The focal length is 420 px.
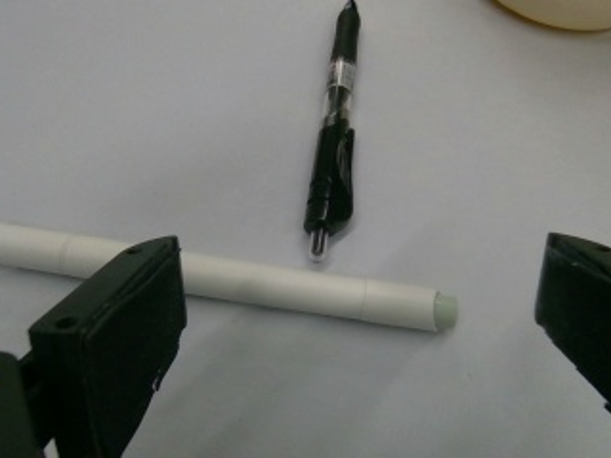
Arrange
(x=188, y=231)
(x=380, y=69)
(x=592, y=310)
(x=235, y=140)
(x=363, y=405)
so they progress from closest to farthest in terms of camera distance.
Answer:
(x=592, y=310)
(x=363, y=405)
(x=188, y=231)
(x=235, y=140)
(x=380, y=69)

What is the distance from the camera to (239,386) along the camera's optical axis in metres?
0.119

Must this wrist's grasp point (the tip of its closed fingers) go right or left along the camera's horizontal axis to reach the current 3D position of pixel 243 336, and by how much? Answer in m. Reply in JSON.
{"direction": "left", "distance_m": 0.032}

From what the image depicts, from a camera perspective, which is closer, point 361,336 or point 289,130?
point 361,336

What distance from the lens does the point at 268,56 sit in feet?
0.637

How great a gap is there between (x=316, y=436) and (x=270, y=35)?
0.582 ft

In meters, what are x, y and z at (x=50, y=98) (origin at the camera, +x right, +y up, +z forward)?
(-0.107, 0.055, 0.175)

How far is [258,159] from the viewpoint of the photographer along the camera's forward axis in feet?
0.532

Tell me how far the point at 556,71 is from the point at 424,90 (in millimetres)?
71

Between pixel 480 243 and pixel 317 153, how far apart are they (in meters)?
0.067

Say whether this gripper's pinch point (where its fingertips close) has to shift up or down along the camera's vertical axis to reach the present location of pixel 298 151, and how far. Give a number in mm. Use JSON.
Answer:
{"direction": "up", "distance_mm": 38}

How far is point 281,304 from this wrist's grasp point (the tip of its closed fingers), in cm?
2.8

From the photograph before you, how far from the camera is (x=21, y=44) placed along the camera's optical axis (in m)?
0.192

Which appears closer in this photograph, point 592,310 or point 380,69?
point 592,310

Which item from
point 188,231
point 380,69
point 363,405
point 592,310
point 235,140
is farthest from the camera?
point 380,69

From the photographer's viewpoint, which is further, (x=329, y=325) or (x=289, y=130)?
(x=289, y=130)

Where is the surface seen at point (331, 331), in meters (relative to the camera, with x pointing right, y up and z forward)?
(0.008, -0.032, 0.128)

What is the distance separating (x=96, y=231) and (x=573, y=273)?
140 mm

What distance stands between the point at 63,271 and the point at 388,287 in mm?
99

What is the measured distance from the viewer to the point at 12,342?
124 millimetres

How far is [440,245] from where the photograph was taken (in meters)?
0.145

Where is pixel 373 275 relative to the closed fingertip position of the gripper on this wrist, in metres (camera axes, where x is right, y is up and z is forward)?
(0.010, -0.008, 0.025)

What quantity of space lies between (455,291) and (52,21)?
8.67 inches

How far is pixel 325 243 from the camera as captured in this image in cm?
13.7

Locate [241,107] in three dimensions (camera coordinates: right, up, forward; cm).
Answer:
(-2.7, 5.1, 17.6)

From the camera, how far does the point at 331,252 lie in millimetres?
142

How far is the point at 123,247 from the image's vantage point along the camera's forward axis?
0.421 ft
